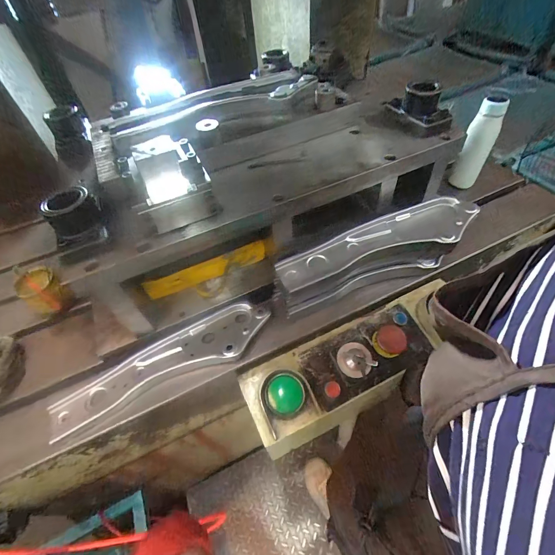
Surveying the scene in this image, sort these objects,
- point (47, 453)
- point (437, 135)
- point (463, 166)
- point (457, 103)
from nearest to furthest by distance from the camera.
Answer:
point (47, 453), point (437, 135), point (463, 166), point (457, 103)

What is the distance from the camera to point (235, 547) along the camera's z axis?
1.000 meters

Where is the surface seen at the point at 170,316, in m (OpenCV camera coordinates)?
(-0.218, 0.081, 0.632)

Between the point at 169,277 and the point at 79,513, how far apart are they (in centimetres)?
74.4

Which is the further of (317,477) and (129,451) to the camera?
(317,477)

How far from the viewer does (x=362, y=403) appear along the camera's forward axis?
61.4 centimetres

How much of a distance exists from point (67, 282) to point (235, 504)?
101.3cm

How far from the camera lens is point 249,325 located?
62.5cm

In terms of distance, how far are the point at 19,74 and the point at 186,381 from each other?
1.050 metres

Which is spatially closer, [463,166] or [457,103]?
[463,166]

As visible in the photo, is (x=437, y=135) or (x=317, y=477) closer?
(x=437, y=135)

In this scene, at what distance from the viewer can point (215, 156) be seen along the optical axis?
23.81 inches

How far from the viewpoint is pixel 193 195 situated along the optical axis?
1.570 ft

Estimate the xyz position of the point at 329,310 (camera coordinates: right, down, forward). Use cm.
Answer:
(11.2, 7.1, 66.5)

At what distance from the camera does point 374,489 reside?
41.9 centimetres

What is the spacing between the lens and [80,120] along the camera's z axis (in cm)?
70.5

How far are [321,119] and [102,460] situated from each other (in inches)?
32.44

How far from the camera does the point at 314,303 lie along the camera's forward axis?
25.46 inches

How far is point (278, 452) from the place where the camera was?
24.43 inches

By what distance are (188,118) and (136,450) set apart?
689 mm

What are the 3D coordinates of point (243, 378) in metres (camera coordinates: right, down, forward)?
(-0.066, 0.194, 0.593)

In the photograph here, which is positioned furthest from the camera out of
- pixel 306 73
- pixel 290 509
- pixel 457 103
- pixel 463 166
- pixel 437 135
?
pixel 457 103

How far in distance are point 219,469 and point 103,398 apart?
2.436ft
